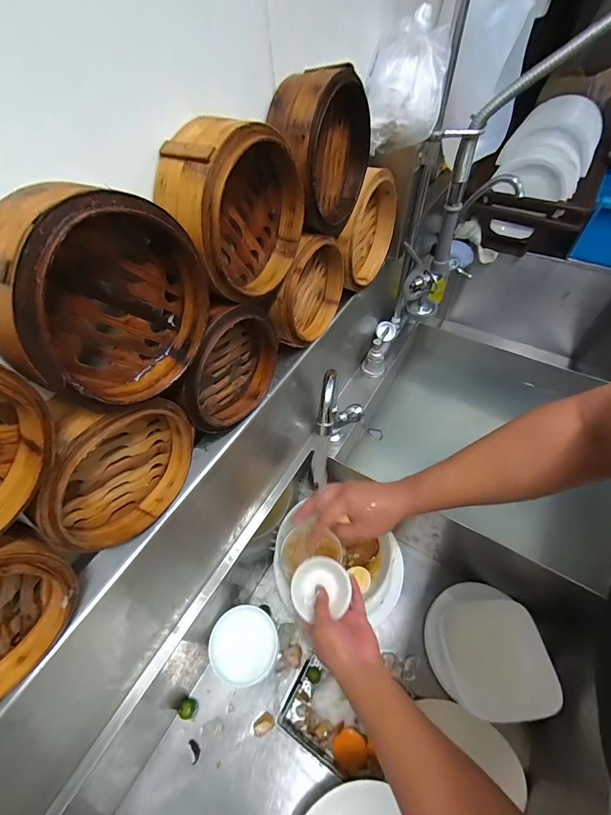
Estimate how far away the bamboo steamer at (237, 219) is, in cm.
32.8
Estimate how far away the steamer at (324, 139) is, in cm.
39.5
